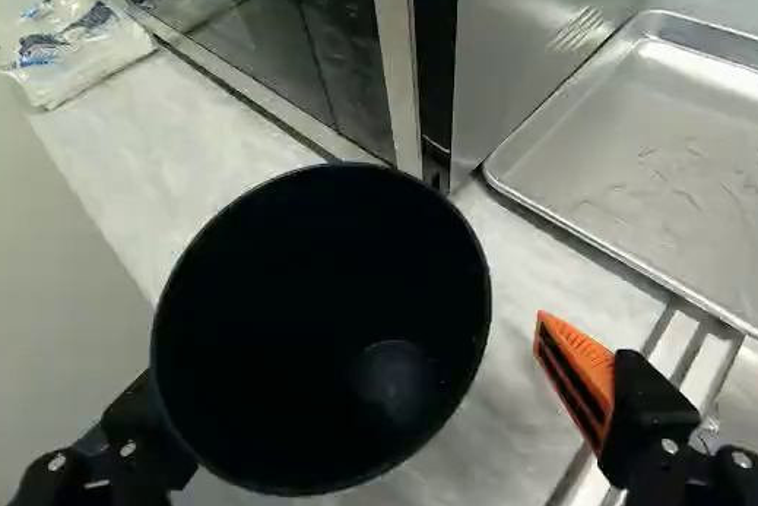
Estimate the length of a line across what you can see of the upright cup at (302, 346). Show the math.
Actual size ≈ 8.9 cm
Edge pixels: (194, 456), (449, 200)
Size in pixels = √((449 - 194)² + (456 - 200)²) = 361 px
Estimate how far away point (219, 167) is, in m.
0.332
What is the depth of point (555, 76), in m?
0.290
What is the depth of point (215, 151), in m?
0.344
